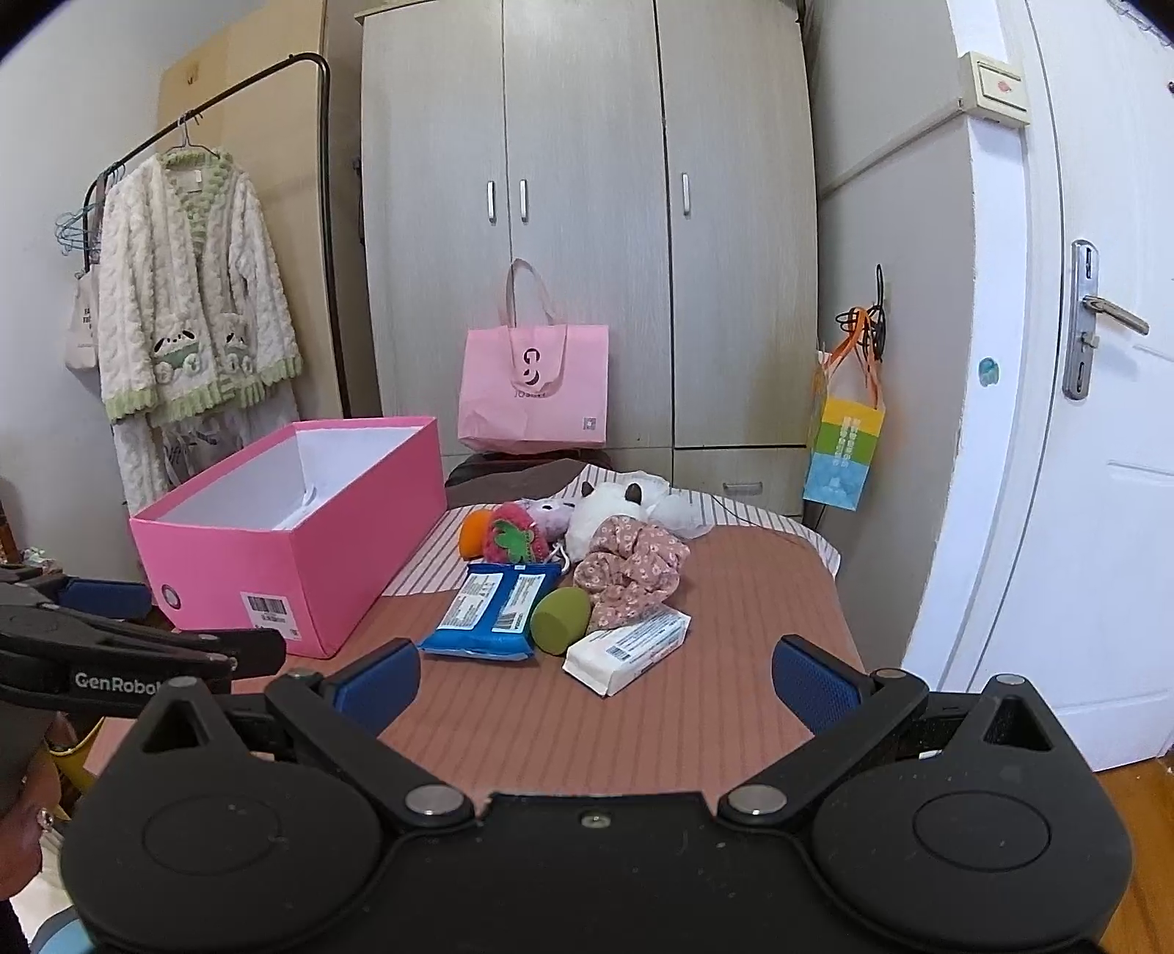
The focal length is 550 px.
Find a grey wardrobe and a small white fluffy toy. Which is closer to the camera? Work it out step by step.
Grey wardrobe: at (629, 147), depth: about 99.5 cm
Small white fluffy toy: at (601, 501), depth: about 47.2 cm
Compare the depths: 47.2 < 99.5
Answer: small white fluffy toy
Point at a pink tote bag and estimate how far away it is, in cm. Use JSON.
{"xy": [536, 382], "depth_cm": 110.9}
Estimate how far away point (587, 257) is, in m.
1.105
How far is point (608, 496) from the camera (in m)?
0.473
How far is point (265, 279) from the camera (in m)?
1.080
